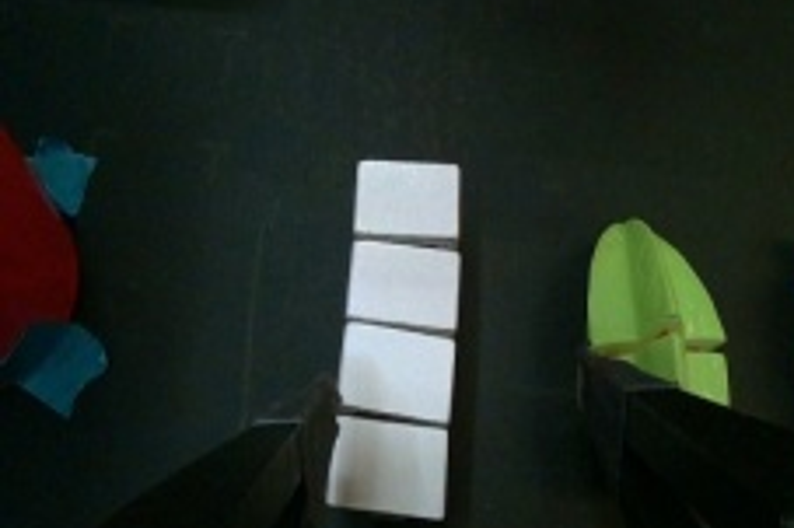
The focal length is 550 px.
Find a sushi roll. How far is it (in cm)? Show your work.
Location: (397, 337)
Endpoints: (346, 335), (454, 342)
Span in pixels = √((454 - 346)² + (342 - 335)²) = 108 px
Actual span ≈ 3.3 cm
Depth = focal length · actual span / span in pixels = 550 · 3.3 / 108 = 16.8 cm
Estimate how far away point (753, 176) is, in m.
0.222
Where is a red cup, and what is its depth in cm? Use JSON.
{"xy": [29, 239], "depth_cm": 15.9}
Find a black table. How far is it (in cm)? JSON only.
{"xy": [529, 64], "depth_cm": 22.4}
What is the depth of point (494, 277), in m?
0.206
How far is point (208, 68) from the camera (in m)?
0.214
